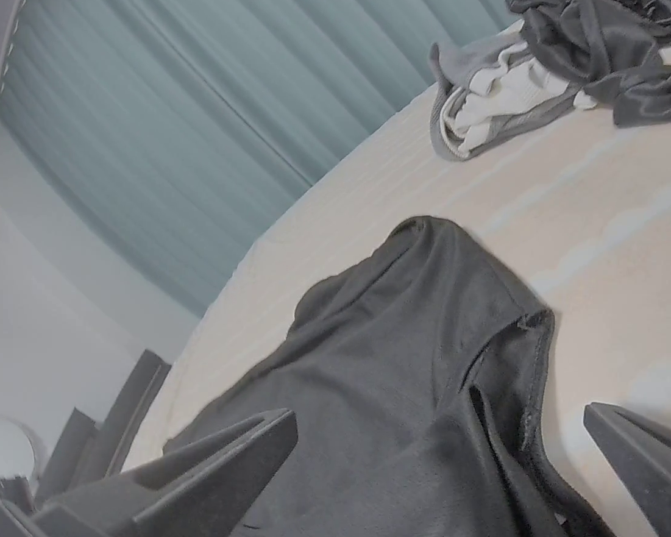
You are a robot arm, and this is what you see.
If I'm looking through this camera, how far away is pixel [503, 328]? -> approx. 12.6cm
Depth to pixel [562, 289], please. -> approx. 12.5cm
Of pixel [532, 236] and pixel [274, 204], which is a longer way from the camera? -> pixel [274, 204]
